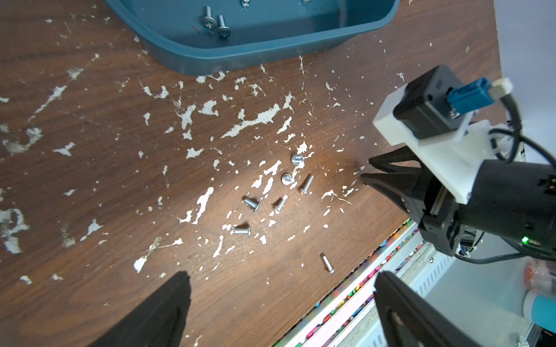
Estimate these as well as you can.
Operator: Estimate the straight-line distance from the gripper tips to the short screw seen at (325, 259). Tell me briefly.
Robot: The short screw seen at (325, 259) is located 0.165 meters from the end effector's fingertips.
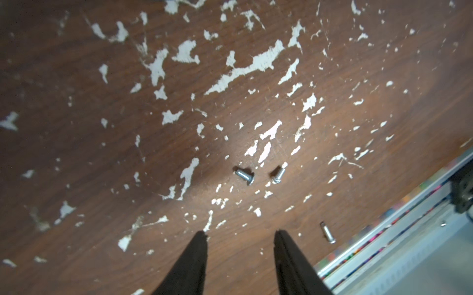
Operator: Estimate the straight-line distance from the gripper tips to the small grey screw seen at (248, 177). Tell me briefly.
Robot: The small grey screw seen at (248, 177) is located 0.049 meters from the end effector's fingertips.
